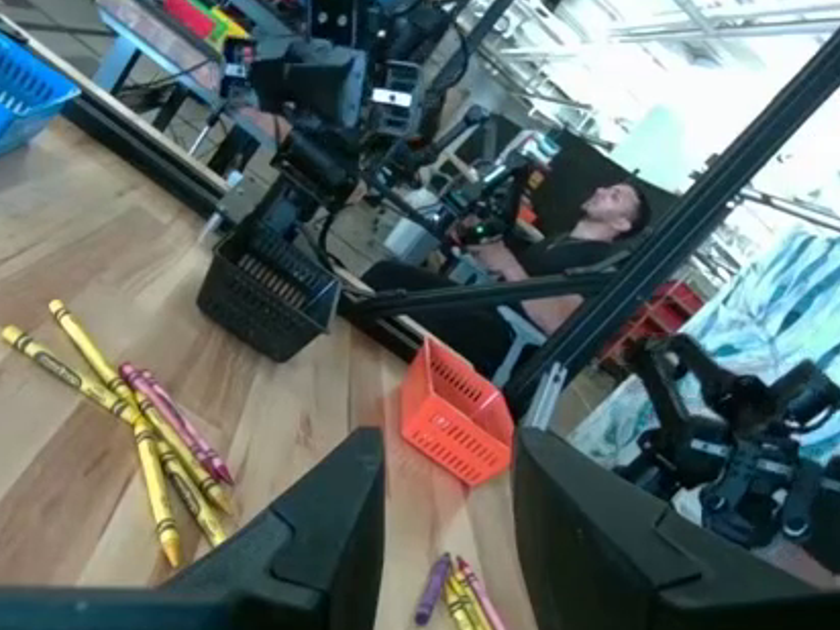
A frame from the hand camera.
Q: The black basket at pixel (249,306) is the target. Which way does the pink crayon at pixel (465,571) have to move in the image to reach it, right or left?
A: Left.
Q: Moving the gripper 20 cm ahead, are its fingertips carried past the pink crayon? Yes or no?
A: No.
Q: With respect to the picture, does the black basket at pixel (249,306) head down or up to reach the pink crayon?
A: Down.
